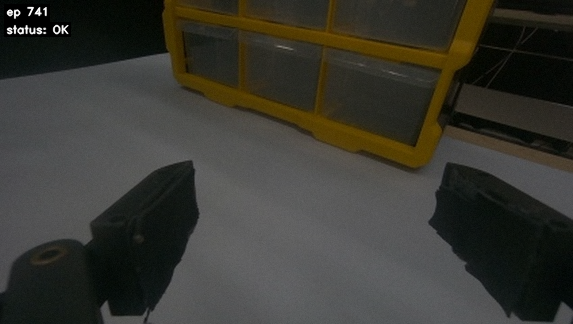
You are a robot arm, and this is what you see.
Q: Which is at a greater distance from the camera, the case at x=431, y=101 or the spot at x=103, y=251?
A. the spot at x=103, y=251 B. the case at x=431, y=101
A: B
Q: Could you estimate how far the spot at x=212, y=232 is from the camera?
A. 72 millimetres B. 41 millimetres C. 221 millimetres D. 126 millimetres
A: C
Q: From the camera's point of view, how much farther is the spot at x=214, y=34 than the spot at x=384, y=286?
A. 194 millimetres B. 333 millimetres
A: A
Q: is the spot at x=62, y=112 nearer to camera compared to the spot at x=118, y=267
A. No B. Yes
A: A
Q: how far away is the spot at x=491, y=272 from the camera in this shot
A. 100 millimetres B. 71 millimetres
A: B
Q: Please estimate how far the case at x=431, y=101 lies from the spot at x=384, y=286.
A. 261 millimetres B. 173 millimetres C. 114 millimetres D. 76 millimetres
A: B
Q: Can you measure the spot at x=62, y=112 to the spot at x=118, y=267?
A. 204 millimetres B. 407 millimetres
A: B
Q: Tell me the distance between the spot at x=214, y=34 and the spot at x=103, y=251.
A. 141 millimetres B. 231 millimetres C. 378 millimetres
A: C
